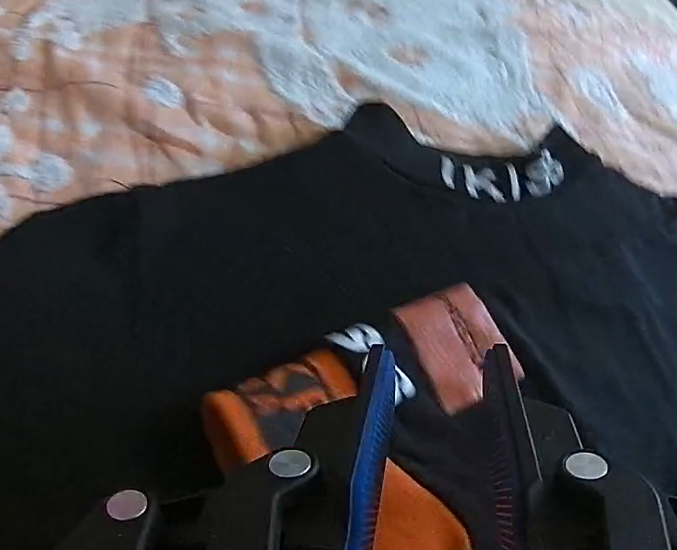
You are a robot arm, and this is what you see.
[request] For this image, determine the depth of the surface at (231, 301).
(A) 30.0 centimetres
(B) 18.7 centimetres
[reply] B
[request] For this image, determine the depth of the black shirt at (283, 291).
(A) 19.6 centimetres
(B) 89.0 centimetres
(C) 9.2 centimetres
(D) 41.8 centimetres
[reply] A
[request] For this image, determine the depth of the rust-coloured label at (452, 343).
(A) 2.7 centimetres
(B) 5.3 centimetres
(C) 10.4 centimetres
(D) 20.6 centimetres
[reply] D
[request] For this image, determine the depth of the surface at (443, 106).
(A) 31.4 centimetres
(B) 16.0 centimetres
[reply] A
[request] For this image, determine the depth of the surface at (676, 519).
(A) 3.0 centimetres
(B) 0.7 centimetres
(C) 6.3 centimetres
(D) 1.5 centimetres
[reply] C
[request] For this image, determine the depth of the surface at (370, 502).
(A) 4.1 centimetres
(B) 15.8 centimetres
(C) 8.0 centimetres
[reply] C
